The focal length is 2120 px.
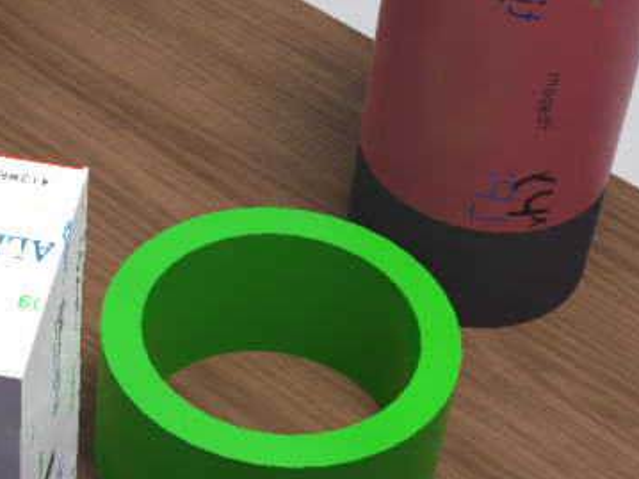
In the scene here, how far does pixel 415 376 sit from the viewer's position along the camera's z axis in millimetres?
564

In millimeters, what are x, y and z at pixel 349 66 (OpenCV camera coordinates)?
(10, -59, 736)

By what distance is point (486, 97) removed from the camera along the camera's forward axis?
0.59 meters

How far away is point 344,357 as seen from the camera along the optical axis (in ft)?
2.05

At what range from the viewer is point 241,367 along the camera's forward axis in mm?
626

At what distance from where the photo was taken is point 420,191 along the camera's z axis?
620 millimetres

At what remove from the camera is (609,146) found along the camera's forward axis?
622 millimetres

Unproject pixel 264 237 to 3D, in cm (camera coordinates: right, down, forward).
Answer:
(-1.6, -0.1, 60.0)

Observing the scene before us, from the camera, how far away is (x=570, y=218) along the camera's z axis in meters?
0.63

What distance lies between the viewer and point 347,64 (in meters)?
0.74

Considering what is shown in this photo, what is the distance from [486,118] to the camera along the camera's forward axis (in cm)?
59.4
